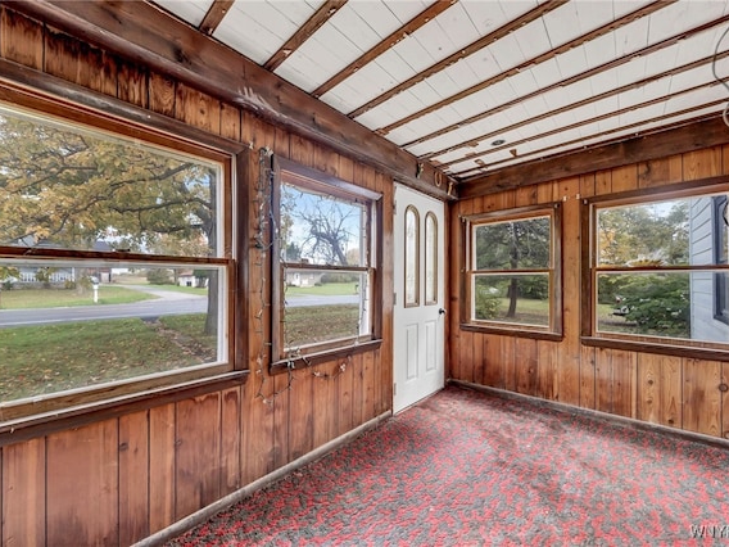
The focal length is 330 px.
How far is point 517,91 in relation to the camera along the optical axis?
2107mm

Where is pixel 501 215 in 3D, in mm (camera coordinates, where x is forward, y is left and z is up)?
(3693, -1523, 653)

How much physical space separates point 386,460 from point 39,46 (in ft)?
9.61

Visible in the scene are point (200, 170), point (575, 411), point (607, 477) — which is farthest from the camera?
point (575, 411)

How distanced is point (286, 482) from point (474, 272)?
114 inches

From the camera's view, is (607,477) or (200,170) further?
(607,477)

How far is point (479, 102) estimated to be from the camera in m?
2.22

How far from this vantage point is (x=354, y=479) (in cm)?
215

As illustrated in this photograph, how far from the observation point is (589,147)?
3.00m

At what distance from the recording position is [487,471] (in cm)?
225

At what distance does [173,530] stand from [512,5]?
296cm

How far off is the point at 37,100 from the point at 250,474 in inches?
84.0

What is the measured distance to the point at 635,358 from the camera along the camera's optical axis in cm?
295

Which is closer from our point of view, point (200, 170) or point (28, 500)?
point (28, 500)

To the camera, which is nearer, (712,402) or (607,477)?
(607,477)

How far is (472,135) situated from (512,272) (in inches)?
63.6

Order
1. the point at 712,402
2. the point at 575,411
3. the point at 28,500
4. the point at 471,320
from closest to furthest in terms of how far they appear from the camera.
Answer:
the point at 28,500
the point at 712,402
the point at 575,411
the point at 471,320

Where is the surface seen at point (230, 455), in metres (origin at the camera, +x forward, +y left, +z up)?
(1.87, 0.78, -1.05)

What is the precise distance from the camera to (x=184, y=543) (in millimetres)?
1597

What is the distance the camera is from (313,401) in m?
2.36

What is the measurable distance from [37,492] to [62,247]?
3.24 feet

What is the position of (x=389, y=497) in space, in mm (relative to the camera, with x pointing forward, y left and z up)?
(1972, -148, -1349)

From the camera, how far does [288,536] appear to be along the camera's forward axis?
65.2 inches
